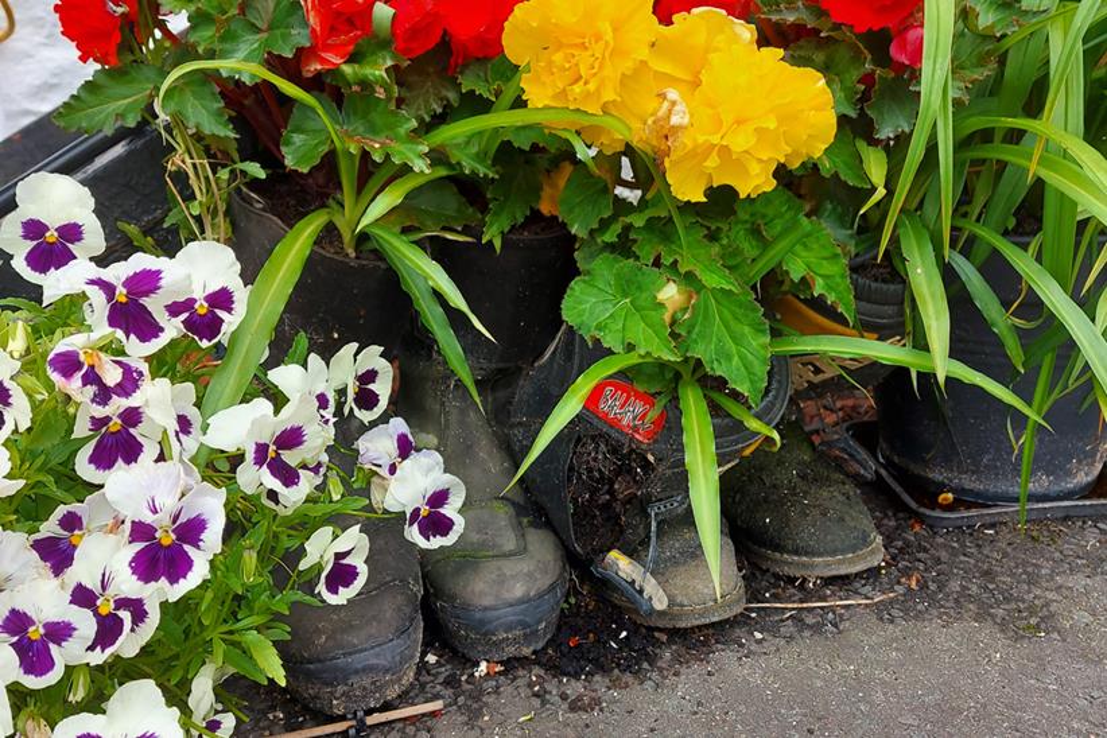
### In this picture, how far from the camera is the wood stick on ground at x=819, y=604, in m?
1.31

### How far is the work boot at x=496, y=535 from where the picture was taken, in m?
1.26

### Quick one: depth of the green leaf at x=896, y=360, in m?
1.15

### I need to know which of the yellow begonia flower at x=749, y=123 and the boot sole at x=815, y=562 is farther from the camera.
boot sole

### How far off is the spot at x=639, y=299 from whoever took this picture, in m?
1.13

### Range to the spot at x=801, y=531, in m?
1.33

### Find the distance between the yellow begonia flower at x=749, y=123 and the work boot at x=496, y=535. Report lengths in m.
0.37

